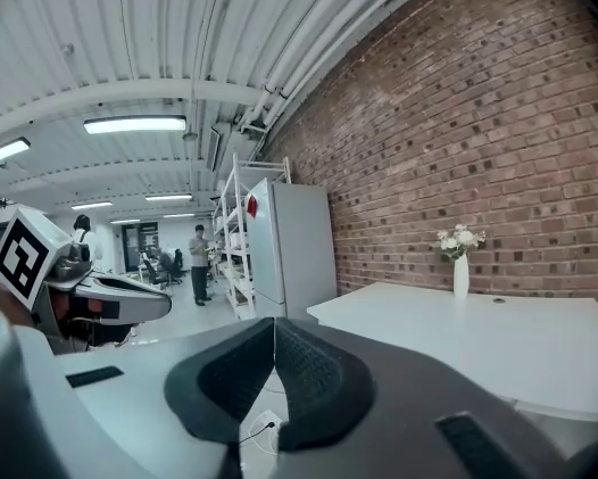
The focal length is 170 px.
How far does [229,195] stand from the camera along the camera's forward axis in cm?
252.2

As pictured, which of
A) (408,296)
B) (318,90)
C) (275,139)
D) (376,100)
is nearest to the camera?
(408,296)

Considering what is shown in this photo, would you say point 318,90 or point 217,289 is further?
point 217,289

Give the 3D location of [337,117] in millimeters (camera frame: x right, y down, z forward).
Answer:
(346, -1024, 1291)

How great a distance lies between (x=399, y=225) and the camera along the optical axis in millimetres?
1013

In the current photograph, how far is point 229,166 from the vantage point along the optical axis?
3.054 meters

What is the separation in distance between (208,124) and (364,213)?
101.73 inches

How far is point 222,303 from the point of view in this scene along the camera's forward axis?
312.5 cm

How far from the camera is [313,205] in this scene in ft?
4.368

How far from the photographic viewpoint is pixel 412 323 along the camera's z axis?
1.934 ft

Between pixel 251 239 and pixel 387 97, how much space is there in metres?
1.464

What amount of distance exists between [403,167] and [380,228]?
40.6 centimetres

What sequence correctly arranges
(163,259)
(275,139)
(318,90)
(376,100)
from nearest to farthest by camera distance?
(376,100) < (318,90) < (275,139) < (163,259)

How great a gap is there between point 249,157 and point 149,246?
13.208 feet

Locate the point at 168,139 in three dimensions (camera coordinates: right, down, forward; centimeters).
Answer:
(-214.3, -170.9, 217.8)

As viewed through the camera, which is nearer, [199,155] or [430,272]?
[430,272]

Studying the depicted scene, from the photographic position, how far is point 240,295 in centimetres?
258.1

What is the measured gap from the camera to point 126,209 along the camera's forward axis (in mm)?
3486

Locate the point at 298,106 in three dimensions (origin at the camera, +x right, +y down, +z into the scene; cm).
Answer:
(3.1, -152.4, 170.5)

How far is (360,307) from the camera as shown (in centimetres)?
80.9

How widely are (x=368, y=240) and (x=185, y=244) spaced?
509.0 centimetres

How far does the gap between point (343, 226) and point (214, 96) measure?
6.480 feet
